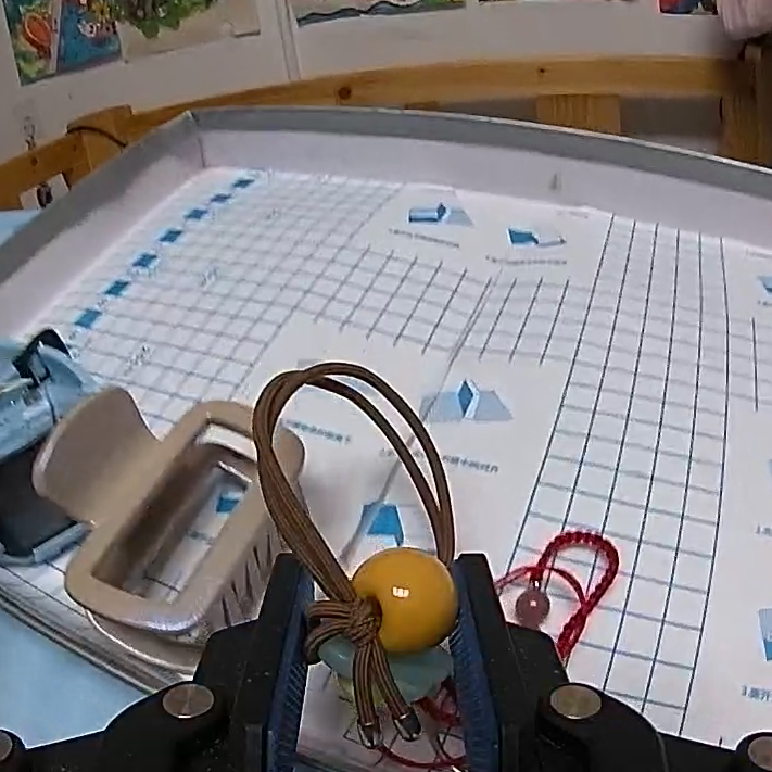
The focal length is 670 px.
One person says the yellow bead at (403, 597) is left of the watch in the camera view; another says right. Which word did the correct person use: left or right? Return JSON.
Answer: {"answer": "right"}
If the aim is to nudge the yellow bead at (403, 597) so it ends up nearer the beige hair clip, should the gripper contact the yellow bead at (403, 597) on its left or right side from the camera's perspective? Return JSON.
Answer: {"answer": "right"}
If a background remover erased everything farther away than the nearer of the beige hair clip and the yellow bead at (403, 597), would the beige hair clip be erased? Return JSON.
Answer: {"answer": "yes"}
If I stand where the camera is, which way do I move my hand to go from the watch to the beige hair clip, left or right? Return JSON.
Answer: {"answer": "right"}
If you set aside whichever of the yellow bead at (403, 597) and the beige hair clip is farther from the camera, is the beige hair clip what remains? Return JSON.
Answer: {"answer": "no"}
